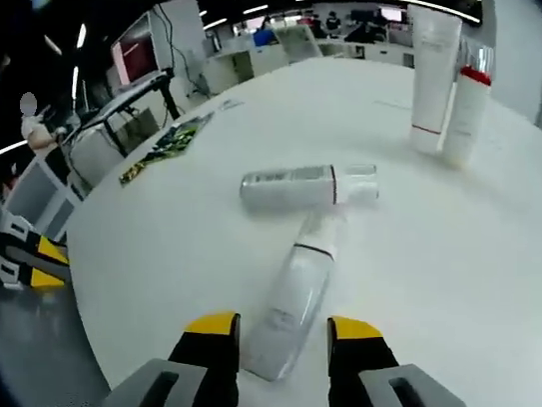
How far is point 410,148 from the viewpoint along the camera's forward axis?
225 mm

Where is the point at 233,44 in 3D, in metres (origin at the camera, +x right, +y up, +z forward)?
(-0.610, 2.414, 2.499)

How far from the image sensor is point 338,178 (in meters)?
0.167

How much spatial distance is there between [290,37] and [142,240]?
1.937m

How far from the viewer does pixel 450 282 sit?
10.9 cm

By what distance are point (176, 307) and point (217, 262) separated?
0.172 ft

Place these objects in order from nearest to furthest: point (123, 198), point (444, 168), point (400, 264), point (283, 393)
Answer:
point (283, 393)
point (400, 264)
point (444, 168)
point (123, 198)

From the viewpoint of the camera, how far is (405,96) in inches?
14.32

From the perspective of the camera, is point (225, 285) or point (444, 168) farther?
point (444, 168)

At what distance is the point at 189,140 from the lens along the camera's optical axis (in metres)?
0.343

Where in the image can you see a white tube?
(433, 64)

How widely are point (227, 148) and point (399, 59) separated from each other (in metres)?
2.131

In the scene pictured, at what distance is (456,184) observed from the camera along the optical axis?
0.560 feet

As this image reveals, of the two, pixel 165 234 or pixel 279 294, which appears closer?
pixel 279 294

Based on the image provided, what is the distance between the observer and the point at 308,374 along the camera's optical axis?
9.6 cm

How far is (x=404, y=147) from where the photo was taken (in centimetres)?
22.8

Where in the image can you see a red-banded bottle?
[469, 104]

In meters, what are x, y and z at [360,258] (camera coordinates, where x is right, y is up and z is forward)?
(0.067, -0.040, 0.144)

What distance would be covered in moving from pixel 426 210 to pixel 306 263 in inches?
5.21
